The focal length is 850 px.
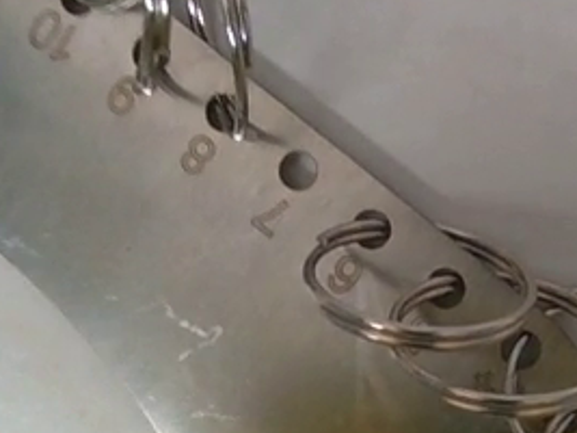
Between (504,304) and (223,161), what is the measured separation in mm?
35

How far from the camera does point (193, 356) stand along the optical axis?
0.10 m

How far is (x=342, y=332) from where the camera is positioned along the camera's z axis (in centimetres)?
9.4

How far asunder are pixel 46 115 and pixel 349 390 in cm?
4.6

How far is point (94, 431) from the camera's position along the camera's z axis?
10.1 cm

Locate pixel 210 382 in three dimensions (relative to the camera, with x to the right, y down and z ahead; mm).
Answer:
(-9, 19, 98)

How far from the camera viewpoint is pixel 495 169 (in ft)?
0.30

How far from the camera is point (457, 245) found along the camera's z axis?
3.56 inches

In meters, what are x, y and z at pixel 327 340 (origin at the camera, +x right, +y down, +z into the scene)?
(0.004, 0.014, 0.095)

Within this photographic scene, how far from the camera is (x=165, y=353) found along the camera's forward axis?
0.10m

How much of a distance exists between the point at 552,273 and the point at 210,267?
3.8 centimetres

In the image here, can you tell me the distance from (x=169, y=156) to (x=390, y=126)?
0.03m

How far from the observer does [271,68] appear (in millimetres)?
96

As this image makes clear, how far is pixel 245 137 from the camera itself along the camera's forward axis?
9.6 cm

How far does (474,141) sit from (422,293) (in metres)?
0.02

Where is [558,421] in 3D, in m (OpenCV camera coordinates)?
(0.029, 0.022, 0.087)

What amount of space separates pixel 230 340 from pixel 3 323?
2.7cm

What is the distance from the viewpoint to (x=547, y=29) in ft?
0.29
